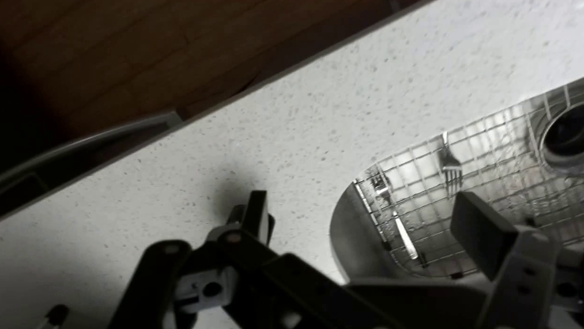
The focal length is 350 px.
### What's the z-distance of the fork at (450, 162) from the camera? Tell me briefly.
About 521 mm.

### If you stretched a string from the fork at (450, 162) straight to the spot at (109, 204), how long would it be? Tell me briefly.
Just about 457 mm.

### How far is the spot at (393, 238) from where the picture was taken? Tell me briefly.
It's 593 mm away.

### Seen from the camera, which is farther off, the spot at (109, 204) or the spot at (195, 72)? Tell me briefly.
It's the spot at (195, 72).

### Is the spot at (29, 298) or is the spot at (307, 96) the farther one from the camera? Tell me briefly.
The spot at (29, 298) is the more distant one.

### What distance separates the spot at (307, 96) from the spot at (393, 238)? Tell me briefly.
398 mm

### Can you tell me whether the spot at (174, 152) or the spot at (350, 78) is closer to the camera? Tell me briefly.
It's the spot at (350, 78).

